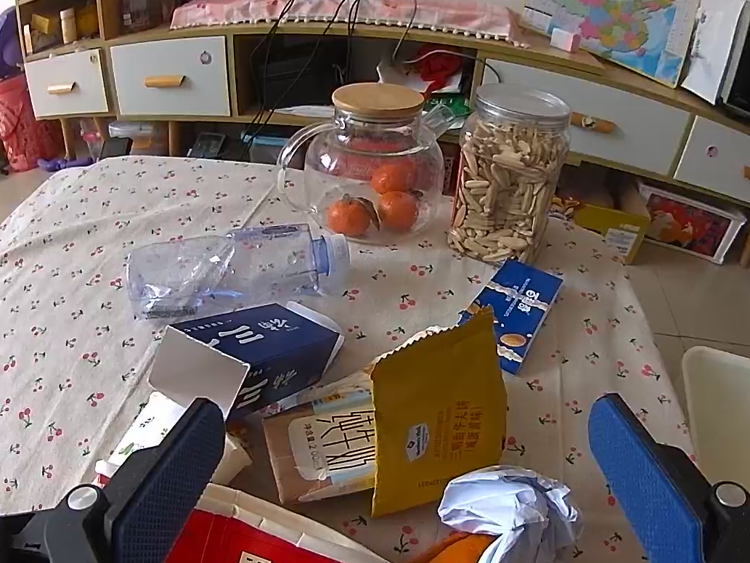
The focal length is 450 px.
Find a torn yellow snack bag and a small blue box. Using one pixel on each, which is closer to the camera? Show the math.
Torn yellow snack bag: at (438, 408), depth ≈ 20.1 cm
Small blue box: at (518, 314), depth ≈ 34.2 cm
Comparison: 20.1 < 34.2
Closer to the camera: torn yellow snack bag
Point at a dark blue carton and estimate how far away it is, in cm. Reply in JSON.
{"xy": [257, 357], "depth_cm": 21.6}
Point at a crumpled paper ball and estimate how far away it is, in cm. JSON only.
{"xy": [511, 532], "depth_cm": 17.0}
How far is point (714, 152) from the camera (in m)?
0.836
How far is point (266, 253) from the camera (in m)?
0.330
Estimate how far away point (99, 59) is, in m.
0.858
